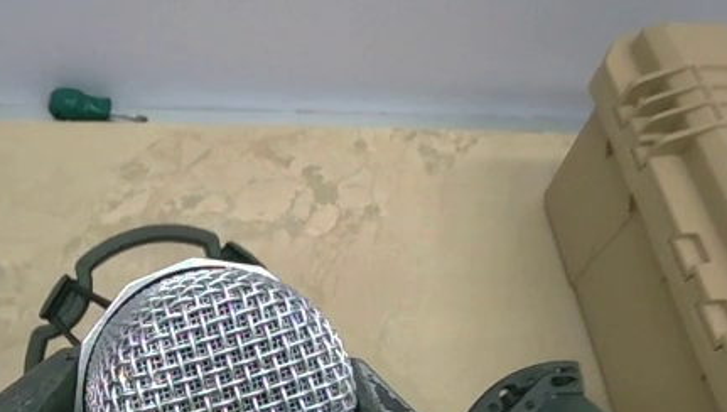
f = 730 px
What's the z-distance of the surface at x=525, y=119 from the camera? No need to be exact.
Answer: 816 millimeters
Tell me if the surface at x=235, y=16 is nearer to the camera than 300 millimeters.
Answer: Nope
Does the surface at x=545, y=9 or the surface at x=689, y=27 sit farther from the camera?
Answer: The surface at x=545, y=9
